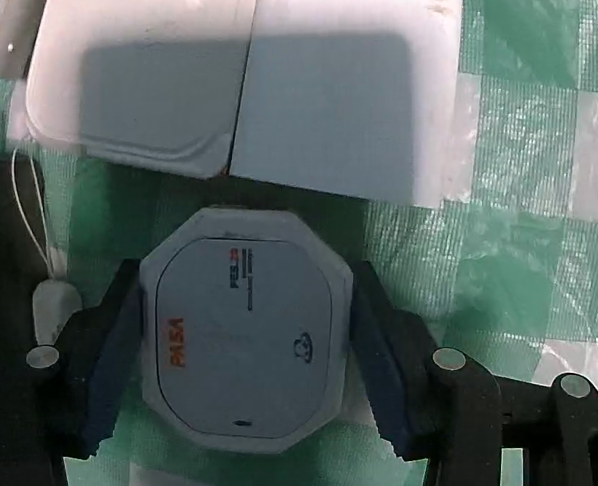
Is point (448, 356) less than 0.05 metres out from the lens? Write 1 for yes and 0 for no. -> 0
How far into the scene is point (57, 147), counting from the camera (meters)? -> 0.097
Kindly provide the distance between point (591, 279) and point (71, 192). In meters, please. -> 0.150
How far is point (504, 208) located from point (57, 147) (meters)? -> 0.113
Is point (26, 461) more remote from the camera than point (504, 208)? Write 1 for yes and 0 for no. -> 0
So how far away from us is point (71, 192) in this picture (meters)? -> 0.115
